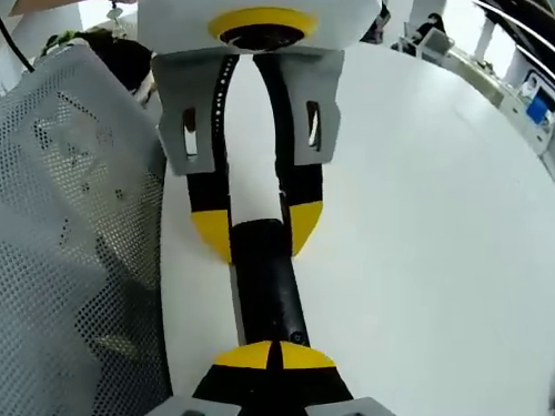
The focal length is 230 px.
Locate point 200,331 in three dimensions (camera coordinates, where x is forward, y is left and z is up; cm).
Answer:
(13.0, 5.0, -7.9)

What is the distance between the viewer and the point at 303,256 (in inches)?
6.60

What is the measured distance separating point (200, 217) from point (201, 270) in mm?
42

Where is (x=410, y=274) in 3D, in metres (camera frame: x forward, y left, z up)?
(0.163, -0.109, -0.052)

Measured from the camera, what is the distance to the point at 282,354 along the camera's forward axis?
0.285 ft

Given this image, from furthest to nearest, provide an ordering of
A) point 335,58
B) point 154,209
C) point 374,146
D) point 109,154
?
1. point 374,146
2. point 154,209
3. point 109,154
4. point 335,58

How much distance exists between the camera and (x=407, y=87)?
16.35 inches

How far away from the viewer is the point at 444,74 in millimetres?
651

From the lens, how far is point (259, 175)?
0.210m

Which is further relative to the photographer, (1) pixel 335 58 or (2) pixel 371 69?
(2) pixel 371 69

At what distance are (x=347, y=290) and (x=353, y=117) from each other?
23.3 cm

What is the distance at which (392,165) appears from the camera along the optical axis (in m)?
0.237

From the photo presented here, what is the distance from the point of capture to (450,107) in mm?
405

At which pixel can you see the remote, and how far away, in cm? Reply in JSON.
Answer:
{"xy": [269, 287], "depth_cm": 14.1}

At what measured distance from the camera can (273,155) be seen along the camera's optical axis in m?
0.227

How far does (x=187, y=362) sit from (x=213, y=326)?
0.031 metres

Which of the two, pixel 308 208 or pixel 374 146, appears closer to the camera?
pixel 308 208

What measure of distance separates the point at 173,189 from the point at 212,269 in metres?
0.086
